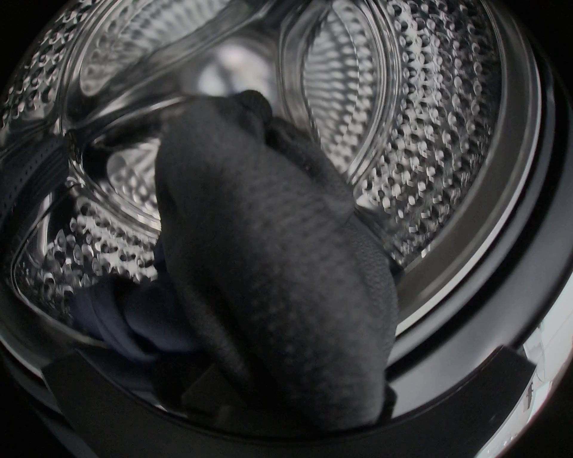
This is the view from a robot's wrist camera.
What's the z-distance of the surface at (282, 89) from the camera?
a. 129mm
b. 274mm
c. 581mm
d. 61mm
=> a.
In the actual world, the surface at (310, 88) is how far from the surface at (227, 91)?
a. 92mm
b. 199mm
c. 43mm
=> a.
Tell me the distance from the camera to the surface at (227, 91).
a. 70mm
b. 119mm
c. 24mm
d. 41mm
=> b.
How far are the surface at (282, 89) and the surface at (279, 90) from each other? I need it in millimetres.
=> 3mm
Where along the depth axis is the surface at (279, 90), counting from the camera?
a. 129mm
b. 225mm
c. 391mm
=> a.
